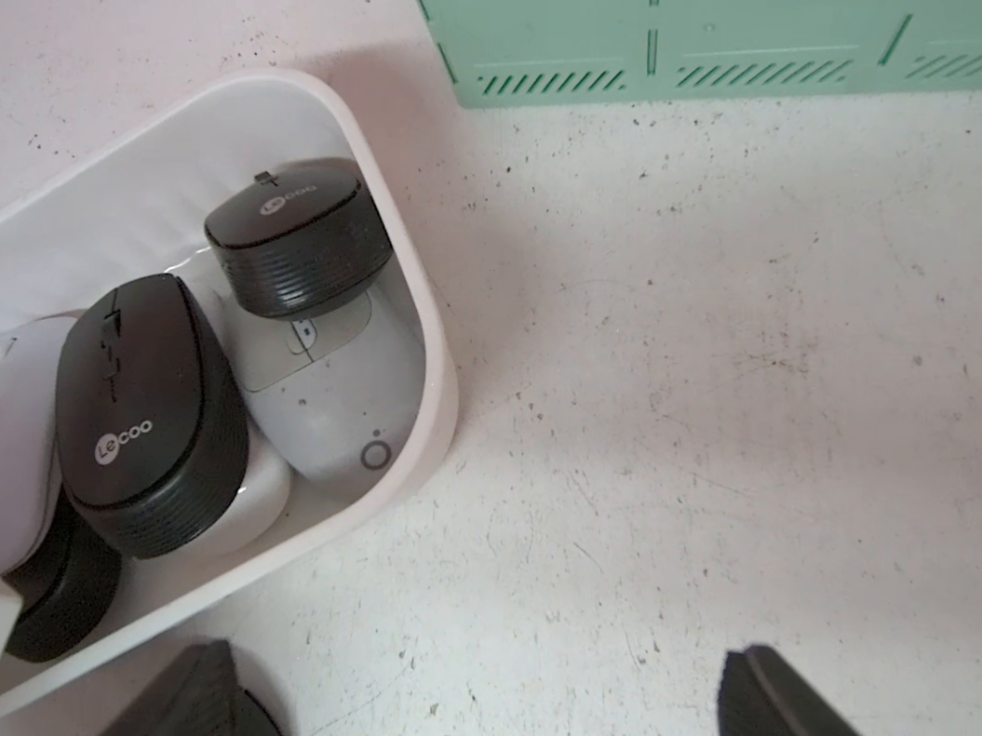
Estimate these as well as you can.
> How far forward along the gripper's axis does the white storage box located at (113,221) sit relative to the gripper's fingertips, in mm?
about 193 millimeters
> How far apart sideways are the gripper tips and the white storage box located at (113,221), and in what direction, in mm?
left by 162 millimeters
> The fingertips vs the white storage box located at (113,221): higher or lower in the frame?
lower
